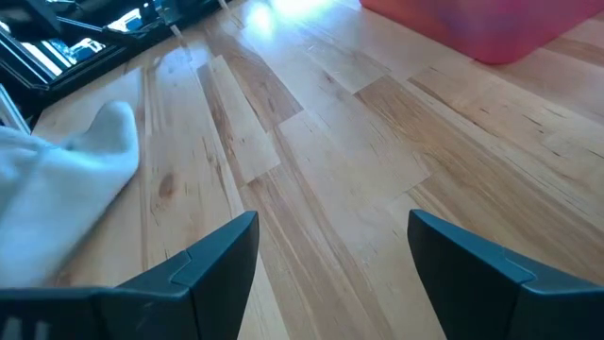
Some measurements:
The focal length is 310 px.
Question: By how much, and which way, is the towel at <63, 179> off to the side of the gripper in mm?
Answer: left 229 millimetres

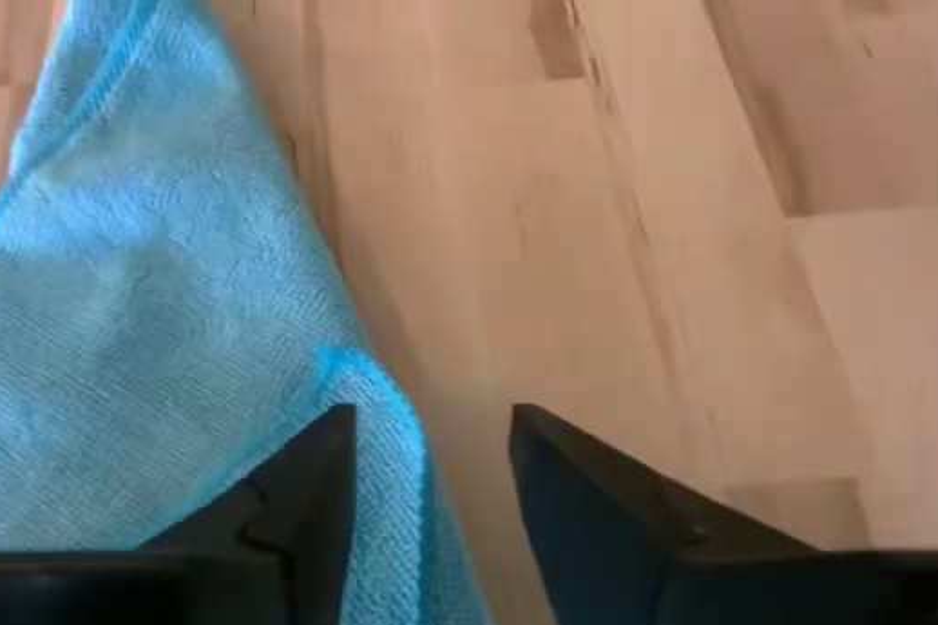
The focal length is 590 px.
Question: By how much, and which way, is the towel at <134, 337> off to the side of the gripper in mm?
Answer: left 77 millimetres

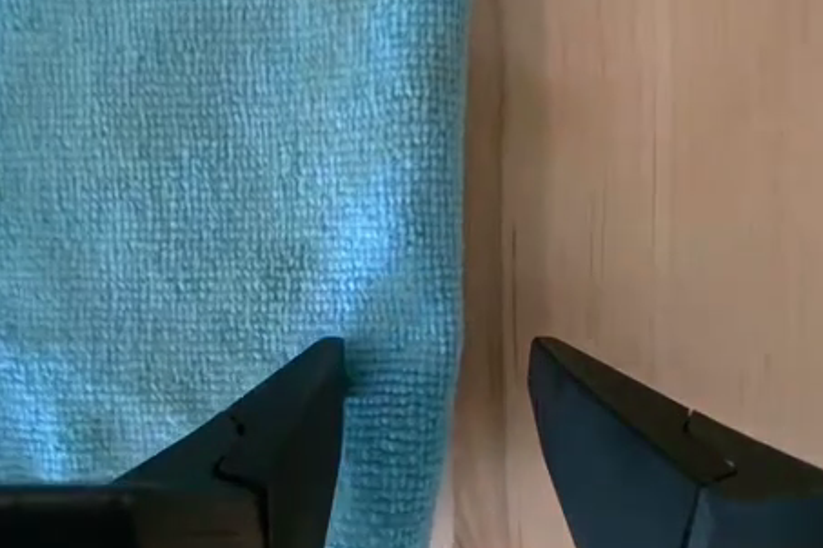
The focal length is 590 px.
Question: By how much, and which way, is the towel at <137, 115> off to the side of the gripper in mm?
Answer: left 59 millimetres

